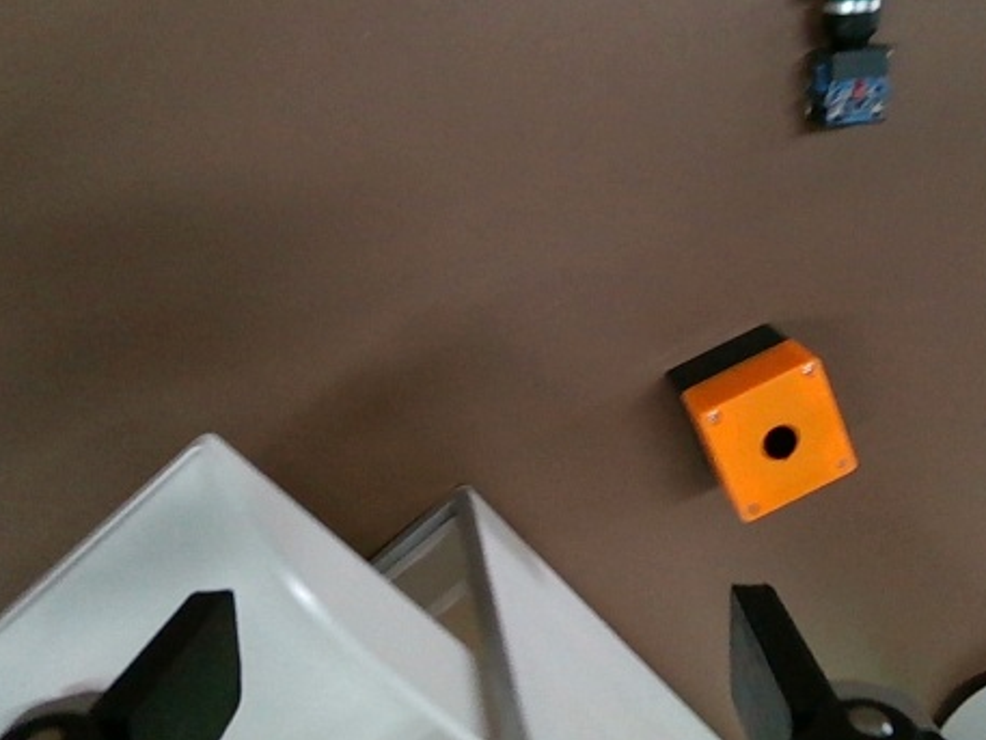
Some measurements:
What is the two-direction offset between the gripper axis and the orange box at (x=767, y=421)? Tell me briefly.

Go 138 mm right and 42 mm down.

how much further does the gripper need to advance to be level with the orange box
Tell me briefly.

Roughly 289 mm ahead of the tips.

